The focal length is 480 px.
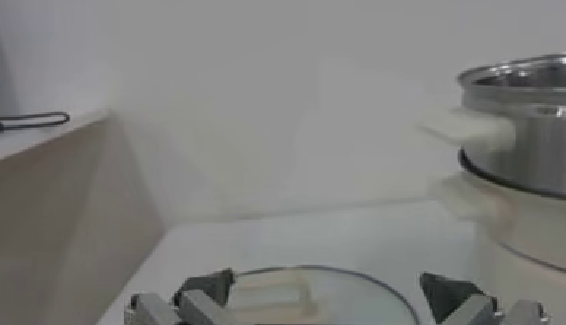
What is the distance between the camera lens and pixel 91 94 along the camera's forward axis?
0.769 meters

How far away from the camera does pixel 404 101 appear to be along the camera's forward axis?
2.328 feet

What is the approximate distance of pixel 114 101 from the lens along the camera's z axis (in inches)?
30.21

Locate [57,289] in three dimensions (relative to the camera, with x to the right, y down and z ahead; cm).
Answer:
(-39.7, 22.4, 86.7)

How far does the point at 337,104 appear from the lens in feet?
2.373

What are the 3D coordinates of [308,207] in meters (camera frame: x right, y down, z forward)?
(0.042, 0.072, 0.768)

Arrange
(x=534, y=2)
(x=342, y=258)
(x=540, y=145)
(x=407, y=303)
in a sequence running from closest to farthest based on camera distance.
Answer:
(x=540, y=145) → (x=407, y=303) → (x=342, y=258) → (x=534, y=2)

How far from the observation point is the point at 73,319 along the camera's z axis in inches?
34.64

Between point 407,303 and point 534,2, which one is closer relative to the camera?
point 407,303

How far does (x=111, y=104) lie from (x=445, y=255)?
0.546 metres

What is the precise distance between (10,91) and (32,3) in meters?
0.143

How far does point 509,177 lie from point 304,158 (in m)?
0.420

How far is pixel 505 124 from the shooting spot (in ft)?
1.103

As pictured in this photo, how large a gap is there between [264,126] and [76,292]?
456 millimetres

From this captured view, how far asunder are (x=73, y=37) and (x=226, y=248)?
401 millimetres

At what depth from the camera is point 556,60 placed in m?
0.477

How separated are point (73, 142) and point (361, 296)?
1.759ft

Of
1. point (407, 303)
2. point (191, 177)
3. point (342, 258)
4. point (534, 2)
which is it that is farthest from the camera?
point (191, 177)

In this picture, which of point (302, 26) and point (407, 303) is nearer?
point (407, 303)

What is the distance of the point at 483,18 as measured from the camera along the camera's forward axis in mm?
668

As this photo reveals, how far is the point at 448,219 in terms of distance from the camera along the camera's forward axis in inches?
25.43

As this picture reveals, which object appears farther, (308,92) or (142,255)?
(142,255)

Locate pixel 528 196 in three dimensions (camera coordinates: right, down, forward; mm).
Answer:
(177, 24, 334)
